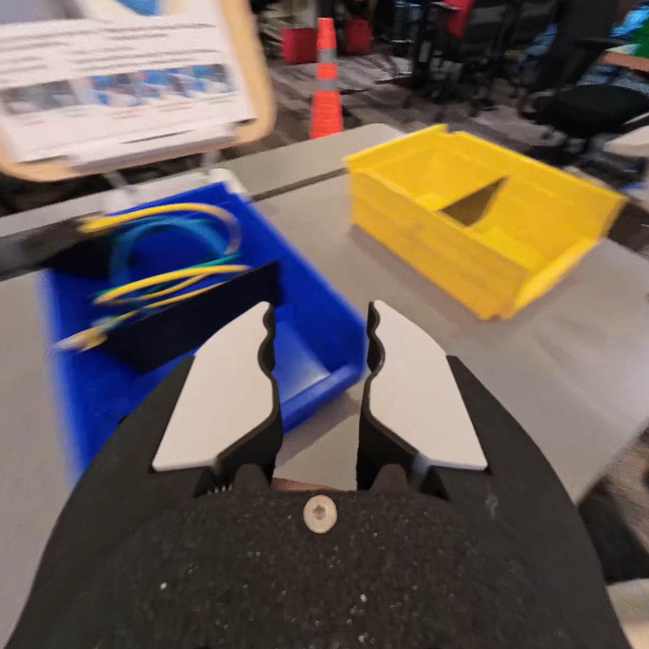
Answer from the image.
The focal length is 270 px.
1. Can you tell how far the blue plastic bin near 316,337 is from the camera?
approximately 302 millimeters
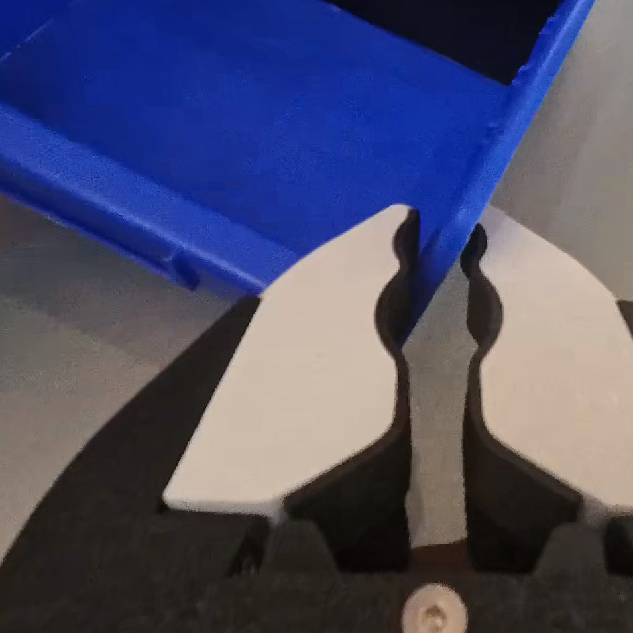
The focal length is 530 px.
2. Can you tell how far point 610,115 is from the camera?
approximately 223 millimeters
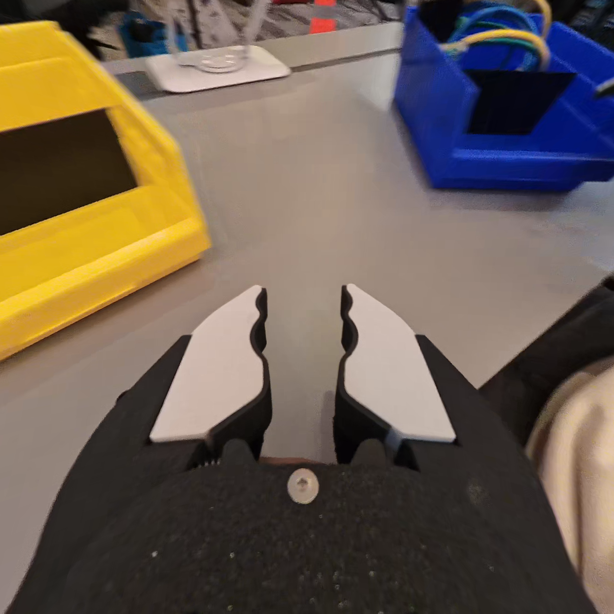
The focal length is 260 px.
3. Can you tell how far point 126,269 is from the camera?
approximately 182 millimeters
